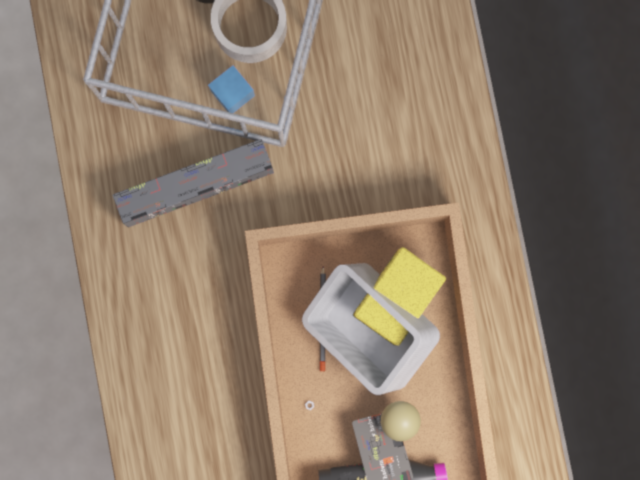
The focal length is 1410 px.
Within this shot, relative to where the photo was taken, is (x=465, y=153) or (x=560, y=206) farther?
(x=560, y=206)

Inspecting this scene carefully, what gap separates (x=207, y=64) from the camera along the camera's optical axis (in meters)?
1.80

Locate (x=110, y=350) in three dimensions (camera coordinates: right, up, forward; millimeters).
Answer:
(-261, -138, 1766)

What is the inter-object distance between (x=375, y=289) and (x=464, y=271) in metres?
0.11

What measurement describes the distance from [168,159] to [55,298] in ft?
2.79

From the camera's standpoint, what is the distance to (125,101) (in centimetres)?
178.8

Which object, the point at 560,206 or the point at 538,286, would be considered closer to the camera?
the point at 560,206

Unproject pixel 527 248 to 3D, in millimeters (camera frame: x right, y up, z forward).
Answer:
(373, -15, 2546)

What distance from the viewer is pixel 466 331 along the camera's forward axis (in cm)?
169.3

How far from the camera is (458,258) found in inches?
66.96

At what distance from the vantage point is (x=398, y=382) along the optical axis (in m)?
1.68

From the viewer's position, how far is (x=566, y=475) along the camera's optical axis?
1.75 meters

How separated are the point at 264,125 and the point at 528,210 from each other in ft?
2.97

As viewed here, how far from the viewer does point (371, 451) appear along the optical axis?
5.590 feet

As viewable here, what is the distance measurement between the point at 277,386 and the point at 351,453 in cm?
12.8

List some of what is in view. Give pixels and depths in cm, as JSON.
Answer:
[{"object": "sponge", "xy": [403, 291], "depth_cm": 167.7}, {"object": "box", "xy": [193, 183], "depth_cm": 173.7}]

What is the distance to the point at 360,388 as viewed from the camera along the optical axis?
1.76m

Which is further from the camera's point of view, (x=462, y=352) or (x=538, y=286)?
(x=538, y=286)
